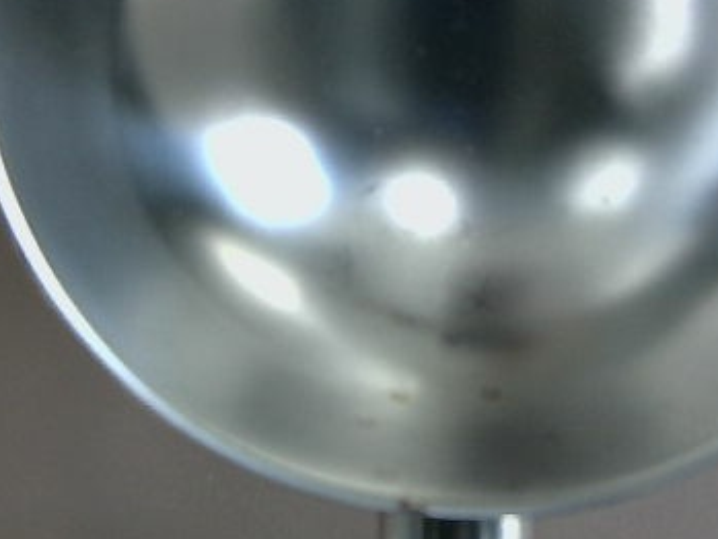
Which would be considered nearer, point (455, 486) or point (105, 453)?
point (455, 486)

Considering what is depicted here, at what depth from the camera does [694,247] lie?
12.0 centimetres

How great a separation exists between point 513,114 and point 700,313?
34mm

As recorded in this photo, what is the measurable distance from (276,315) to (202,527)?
0.11 metres

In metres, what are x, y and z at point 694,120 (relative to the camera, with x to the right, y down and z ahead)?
(0.043, -0.019, 0.121)

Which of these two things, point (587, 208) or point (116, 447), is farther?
point (116, 447)

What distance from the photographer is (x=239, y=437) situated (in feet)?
0.35

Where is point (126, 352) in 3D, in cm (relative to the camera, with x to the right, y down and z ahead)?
(-2.7, 1.0, 11.0)

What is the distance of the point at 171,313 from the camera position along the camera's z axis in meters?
0.12

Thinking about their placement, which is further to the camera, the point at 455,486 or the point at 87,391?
the point at 87,391

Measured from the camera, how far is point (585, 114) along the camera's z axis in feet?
0.40

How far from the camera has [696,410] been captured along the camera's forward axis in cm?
11.2

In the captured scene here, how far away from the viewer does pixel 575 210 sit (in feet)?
0.40

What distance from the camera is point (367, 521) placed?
0.21m

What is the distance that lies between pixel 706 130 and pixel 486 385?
0.142 feet

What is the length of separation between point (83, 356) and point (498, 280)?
0.10 meters

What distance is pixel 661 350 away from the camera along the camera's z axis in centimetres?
11.7

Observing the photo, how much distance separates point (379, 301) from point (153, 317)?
2.8cm

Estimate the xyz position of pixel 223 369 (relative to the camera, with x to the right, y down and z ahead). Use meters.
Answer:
(-0.016, 0.012, 0.113)

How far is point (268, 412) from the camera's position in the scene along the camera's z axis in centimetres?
11.1
